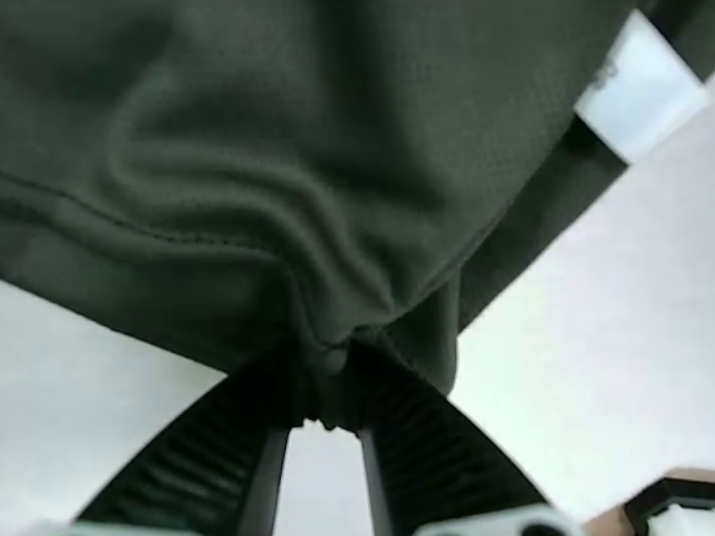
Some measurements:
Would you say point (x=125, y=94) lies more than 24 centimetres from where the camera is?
no
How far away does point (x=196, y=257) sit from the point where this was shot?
around 11.5 centimetres
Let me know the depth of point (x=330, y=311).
around 11.7 centimetres
